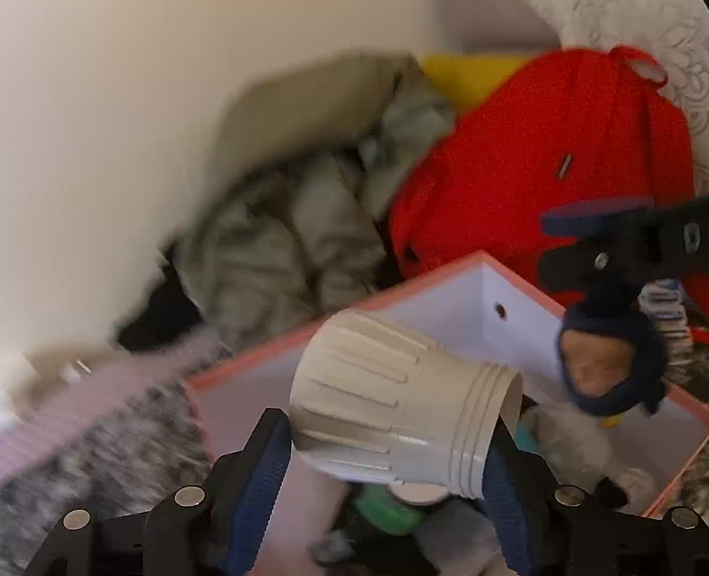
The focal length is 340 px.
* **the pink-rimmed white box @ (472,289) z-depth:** 44 cm.
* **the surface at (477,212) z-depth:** 47 cm.
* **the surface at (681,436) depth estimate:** 20 cm.
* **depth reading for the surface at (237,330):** 47 cm.
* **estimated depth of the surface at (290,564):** 28 cm.
